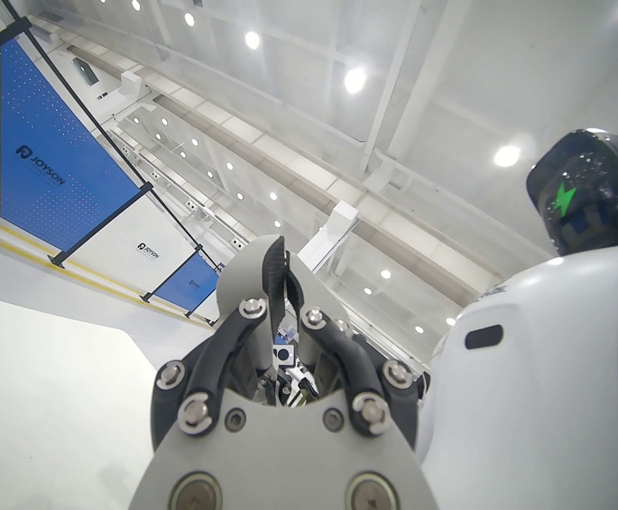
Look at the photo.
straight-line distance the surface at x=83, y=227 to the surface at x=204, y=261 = 203 centimeters
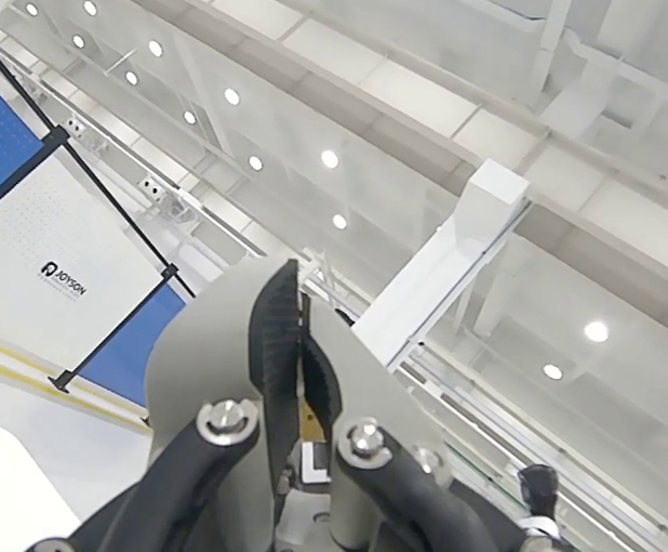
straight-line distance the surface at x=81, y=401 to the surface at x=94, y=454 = 74 centimeters
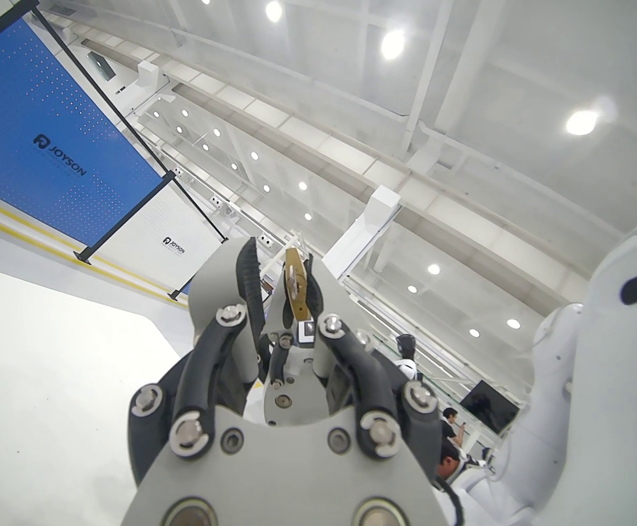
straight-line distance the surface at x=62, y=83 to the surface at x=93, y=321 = 186 centimeters
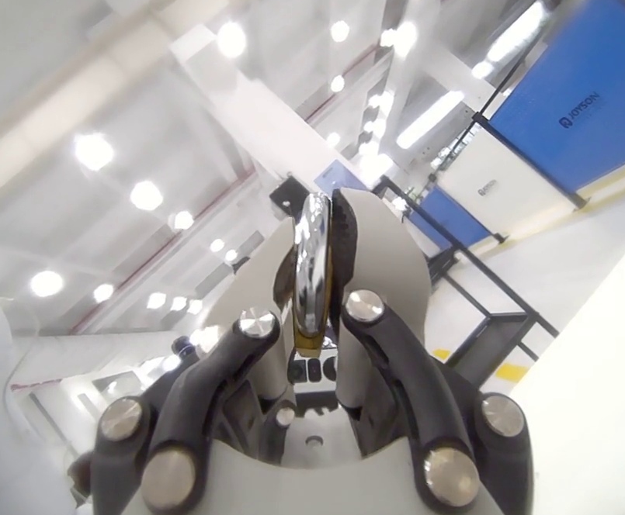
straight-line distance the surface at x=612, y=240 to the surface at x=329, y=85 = 362 centimeters
